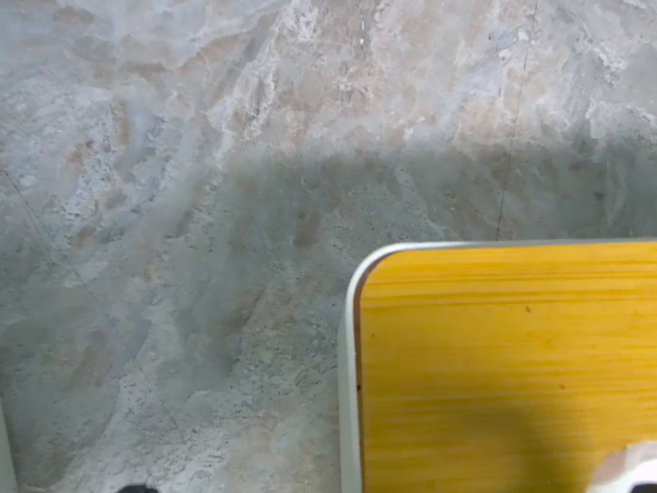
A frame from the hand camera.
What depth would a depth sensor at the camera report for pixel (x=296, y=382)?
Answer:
20.4cm.
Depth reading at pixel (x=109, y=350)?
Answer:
20.5cm.
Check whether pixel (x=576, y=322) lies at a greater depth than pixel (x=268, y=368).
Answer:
No.
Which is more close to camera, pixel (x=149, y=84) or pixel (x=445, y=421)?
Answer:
Pixel (x=445, y=421).
